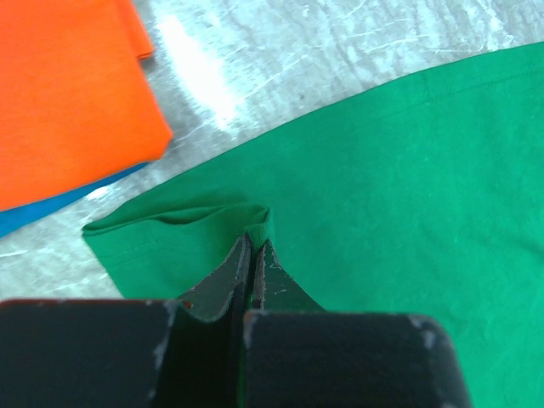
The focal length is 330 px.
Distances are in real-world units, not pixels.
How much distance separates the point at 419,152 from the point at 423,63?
56 mm

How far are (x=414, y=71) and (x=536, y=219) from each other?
0.158 meters

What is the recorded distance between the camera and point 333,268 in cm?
22.8

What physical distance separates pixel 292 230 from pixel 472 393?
22.7cm

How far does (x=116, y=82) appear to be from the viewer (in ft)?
0.445

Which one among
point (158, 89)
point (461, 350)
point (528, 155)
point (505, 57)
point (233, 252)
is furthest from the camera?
point (461, 350)

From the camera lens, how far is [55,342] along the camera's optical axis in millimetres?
31

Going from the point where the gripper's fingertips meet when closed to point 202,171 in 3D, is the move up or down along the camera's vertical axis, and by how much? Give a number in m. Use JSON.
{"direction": "up", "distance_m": 0.038}

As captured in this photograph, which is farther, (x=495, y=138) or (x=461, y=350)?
(x=461, y=350)

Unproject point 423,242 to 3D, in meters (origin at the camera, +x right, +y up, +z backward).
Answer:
(0.110, -0.026, -0.237)

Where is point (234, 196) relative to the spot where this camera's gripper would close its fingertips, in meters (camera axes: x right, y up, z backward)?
(-0.016, 0.023, -0.048)

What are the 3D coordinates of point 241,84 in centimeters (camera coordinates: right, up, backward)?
(-1.6, 6.8, -18.7)

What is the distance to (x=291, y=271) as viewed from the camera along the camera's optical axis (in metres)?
0.222

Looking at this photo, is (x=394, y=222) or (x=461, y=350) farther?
(x=461, y=350)

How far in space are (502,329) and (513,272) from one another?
1.98 inches

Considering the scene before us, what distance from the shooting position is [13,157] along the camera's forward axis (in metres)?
0.126

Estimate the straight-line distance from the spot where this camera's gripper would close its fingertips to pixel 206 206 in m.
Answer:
0.057

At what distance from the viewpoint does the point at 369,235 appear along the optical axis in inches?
8.94

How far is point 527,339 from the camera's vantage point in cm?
28.3

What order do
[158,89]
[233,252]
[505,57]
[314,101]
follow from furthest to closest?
[505,57] → [314,101] → [158,89] → [233,252]

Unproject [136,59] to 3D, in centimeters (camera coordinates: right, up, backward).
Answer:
(-5.7, 6.3, -14.0)

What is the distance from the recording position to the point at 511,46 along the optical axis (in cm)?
22.0

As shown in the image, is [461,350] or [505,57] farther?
[461,350]

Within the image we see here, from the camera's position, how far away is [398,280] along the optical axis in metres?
0.239

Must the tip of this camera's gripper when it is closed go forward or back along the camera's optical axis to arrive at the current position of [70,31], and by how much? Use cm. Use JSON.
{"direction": "back", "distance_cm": 2.1}

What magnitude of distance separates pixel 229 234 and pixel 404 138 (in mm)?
128

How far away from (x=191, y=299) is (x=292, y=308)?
24 mm
